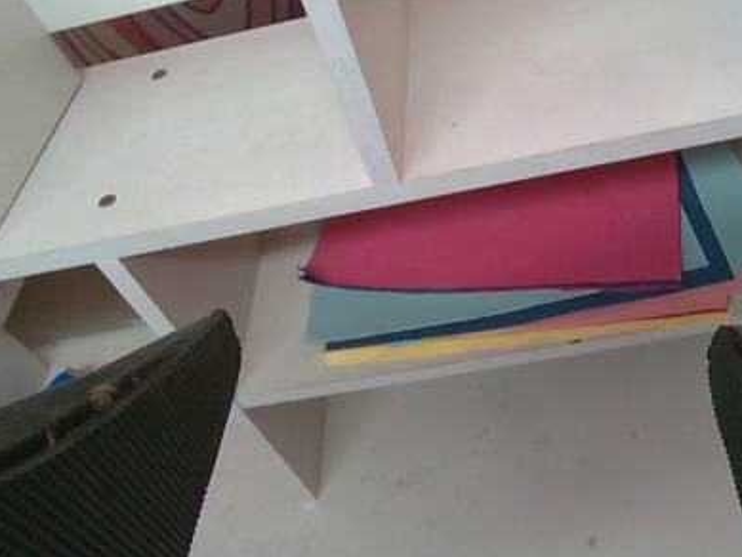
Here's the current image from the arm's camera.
Right now, the bookshelf at pixel (174, 187) is 22 cm from the gripper tips.
